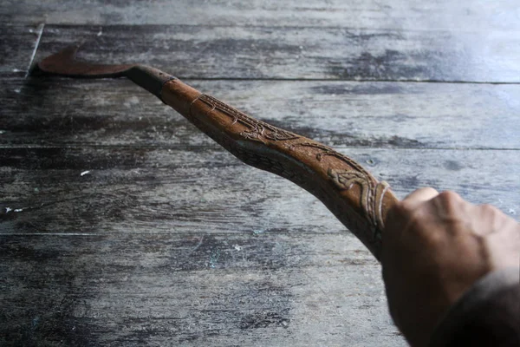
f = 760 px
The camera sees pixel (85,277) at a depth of 85.6cm.
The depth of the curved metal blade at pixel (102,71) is 107.6cm.
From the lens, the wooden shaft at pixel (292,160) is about 72.2cm away.
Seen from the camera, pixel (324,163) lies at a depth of 69.7cm.
